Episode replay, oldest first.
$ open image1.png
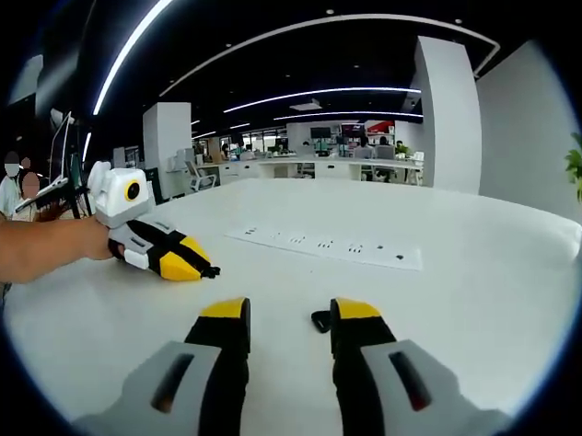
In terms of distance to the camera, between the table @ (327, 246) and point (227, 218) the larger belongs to point (227, 218).
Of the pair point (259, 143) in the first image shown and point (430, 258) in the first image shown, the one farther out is point (259, 143) in the first image shown.
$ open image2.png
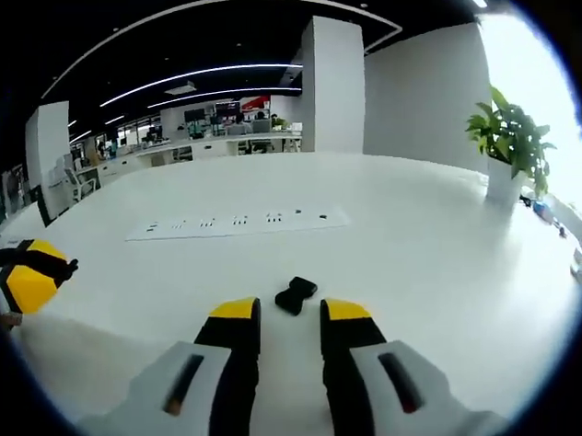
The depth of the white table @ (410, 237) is 21.6 cm.
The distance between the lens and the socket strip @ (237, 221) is 26.1 cm.
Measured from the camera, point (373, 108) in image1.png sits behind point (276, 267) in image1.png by 401.6 cm.
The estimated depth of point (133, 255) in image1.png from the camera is 16.9 cm.
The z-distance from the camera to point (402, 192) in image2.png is 37.6 cm.
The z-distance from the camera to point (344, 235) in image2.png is 22.6 cm.
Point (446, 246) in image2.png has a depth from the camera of 19.1 cm.
